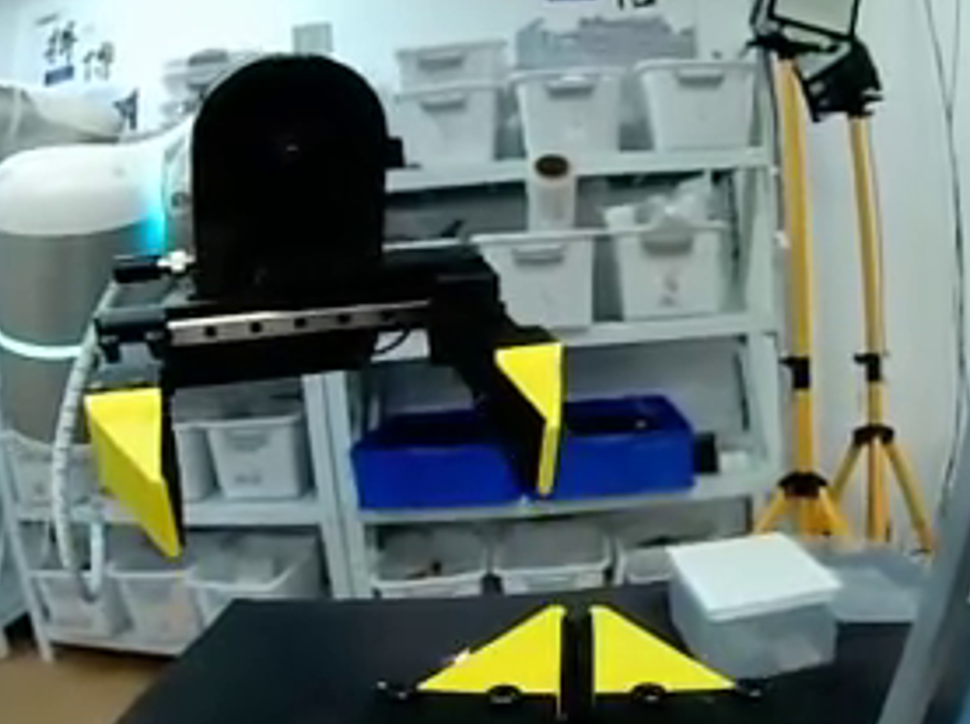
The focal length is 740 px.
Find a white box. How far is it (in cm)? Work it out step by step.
Location: (572, 110)
Edge pixels: (523, 115), (618, 115)
Apparent size = 618 - 523 = 95 px
Real size ≈ 24.1 cm
Distance = focal length · real size / apparent size = 740 · 24.1 / 95 = 187.7 cm
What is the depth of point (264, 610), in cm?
65.5
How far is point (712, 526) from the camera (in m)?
2.276
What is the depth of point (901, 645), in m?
0.496
